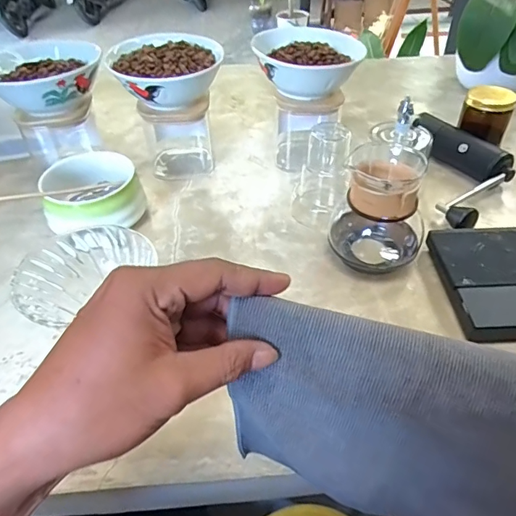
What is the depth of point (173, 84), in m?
0.593
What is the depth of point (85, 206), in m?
0.567
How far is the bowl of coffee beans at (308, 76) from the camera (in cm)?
64.5
